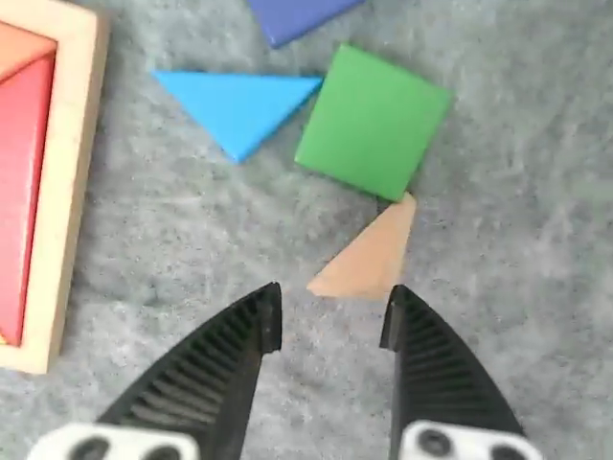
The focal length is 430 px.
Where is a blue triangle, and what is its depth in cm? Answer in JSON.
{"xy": [239, 103], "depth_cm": 12.3}
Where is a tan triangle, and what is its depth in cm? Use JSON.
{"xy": [369, 261], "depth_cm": 14.9}
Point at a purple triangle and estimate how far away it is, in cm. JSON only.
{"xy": [296, 14], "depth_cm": 11.8}
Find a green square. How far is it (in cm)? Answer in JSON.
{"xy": [373, 119], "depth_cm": 12.7}
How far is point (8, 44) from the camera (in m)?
0.119
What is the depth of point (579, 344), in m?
0.162
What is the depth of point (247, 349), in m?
0.103
